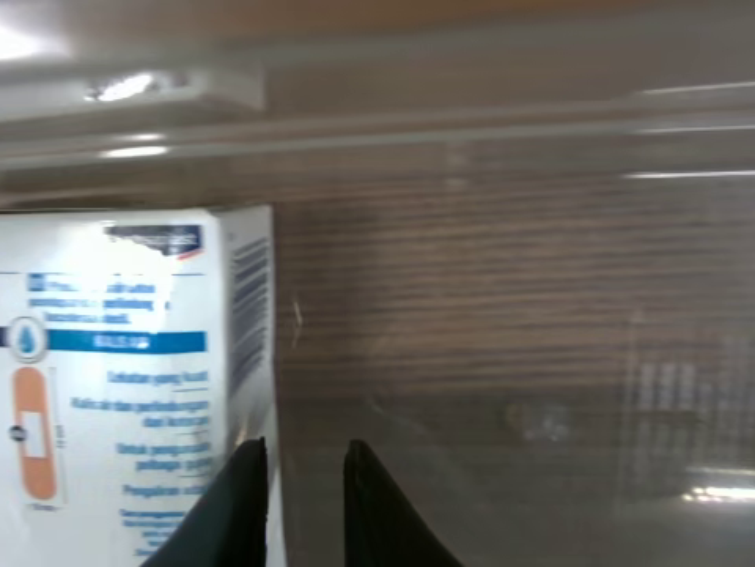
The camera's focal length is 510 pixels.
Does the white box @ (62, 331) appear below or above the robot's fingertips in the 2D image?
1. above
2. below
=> 1
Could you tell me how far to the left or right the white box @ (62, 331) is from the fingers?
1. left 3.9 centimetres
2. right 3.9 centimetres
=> 1
